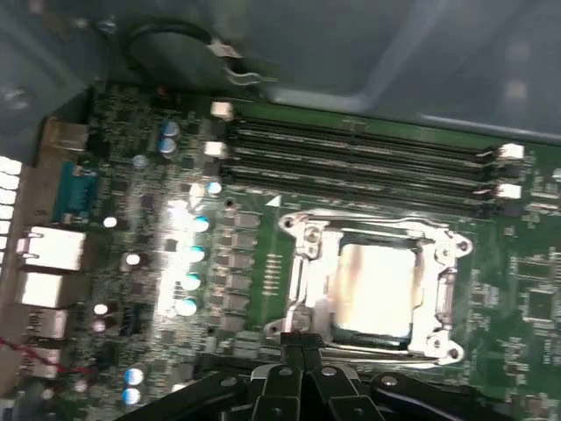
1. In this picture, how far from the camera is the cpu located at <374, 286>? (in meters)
It's about 0.177 m away.
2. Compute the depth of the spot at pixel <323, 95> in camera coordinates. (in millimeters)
It's about 187 mm away.
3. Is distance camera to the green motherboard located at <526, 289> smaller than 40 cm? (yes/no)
yes
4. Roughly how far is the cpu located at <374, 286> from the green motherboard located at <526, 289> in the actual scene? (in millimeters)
Around 87 mm, point to point.
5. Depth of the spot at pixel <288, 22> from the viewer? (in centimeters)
Close to 12.9 cm.
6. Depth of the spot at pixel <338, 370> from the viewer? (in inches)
Roughly 4.3 in.
